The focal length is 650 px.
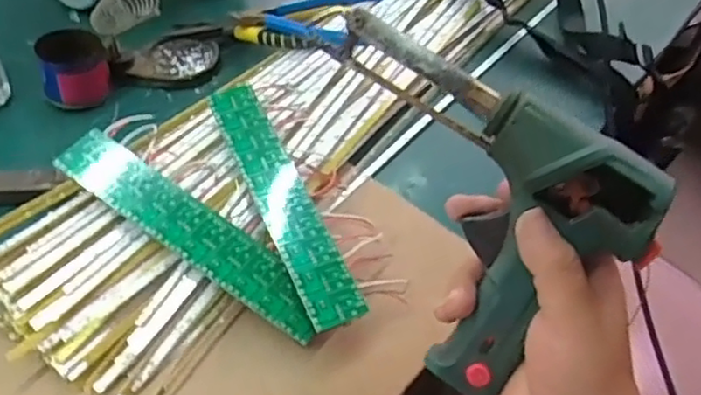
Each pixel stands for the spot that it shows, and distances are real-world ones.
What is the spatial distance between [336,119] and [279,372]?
0.202m

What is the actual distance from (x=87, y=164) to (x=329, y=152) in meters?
0.168

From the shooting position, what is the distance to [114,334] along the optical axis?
0.396 meters

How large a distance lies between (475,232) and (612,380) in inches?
3.59

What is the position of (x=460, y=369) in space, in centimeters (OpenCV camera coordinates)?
(5.5, 8.7, 32.8)

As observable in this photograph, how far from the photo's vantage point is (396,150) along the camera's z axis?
0.509 m

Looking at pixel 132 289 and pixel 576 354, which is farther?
pixel 132 289

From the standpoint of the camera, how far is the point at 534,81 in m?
0.573

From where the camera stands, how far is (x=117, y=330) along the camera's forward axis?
15.63 inches

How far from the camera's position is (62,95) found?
0.517 meters

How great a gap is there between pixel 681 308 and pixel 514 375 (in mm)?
931

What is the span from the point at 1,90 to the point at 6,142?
0.047 meters

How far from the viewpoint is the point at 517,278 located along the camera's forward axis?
309 millimetres

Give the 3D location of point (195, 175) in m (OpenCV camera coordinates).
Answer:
(-0.109, -0.016, 0.458)

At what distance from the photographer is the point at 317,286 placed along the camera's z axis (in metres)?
0.400

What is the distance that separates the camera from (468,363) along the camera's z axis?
32.6 centimetres

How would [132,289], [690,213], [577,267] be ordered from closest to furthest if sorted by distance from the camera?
[577,267] < [132,289] < [690,213]

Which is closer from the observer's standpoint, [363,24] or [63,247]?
[363,24]

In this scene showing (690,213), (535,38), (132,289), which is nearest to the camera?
(132,289)

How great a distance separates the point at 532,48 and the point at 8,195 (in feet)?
1.453

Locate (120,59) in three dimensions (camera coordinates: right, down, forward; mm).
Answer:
(-194, -116, 547)

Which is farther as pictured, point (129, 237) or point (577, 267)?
point (129, 237)

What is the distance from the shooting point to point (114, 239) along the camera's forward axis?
42.2 cm
